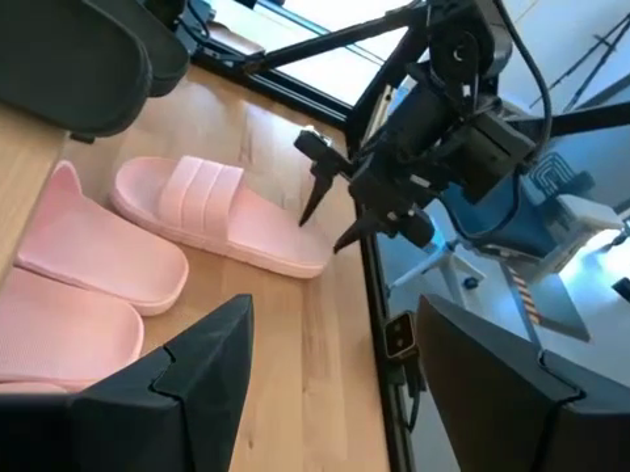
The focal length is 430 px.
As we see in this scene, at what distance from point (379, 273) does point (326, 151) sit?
194mm

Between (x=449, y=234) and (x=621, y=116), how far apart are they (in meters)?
1.352

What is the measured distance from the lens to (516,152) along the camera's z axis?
0.410 metres

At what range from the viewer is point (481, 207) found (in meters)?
1.660

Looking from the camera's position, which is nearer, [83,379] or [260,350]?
[83,379]

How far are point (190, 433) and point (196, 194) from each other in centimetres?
38.8

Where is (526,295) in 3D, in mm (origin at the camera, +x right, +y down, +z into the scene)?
(1242, 352, 2578)

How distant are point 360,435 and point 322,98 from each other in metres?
0.564

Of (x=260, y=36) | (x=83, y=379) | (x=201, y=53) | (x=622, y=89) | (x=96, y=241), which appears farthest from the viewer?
(x=622, y=89)

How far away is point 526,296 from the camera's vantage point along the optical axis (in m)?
2.567

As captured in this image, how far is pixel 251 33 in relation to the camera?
2.537 ft

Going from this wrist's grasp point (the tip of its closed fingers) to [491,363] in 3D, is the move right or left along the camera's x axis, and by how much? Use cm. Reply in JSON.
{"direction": "right", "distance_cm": 2.7}

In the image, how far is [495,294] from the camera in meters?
2.413

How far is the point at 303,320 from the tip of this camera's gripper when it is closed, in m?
0.363

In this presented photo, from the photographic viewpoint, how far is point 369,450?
407mm

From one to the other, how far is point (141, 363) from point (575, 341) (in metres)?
2.967

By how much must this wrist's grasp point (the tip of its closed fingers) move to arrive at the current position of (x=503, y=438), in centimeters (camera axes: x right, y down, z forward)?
(2.5, 0.9, -4.6)

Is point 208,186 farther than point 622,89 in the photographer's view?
No

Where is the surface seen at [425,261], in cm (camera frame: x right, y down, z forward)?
(51.7, 12.1, 204.0)

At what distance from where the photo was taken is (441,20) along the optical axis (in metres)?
0.402

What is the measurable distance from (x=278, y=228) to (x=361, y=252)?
0.134 metres

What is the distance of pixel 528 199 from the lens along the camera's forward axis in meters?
1.910

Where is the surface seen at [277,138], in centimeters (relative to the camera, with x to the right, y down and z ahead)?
(-6.0, -15.2, 66.3)

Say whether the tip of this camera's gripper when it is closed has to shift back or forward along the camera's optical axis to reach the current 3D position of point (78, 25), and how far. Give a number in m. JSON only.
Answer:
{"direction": "forward", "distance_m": 0.127}

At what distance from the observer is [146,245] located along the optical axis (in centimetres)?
39.9

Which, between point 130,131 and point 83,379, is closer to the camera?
point 83,379

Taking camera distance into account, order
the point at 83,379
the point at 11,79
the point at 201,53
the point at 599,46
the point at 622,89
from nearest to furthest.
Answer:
the point at 11,79 → the point at 83,379 → the point at 201,53 → the point at 622,89 → the point at 599,46
